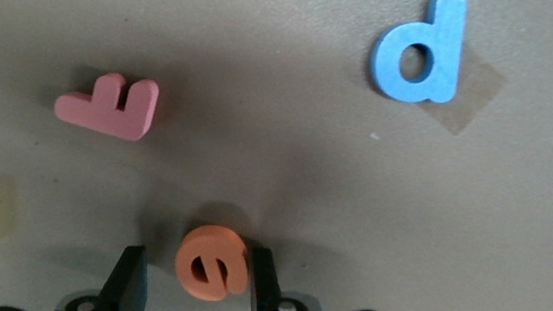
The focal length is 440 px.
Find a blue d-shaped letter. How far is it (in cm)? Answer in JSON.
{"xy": [439, 34], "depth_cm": 13.0}
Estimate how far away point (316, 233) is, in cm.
15.3
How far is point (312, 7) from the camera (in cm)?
13.8
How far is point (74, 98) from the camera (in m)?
0.143
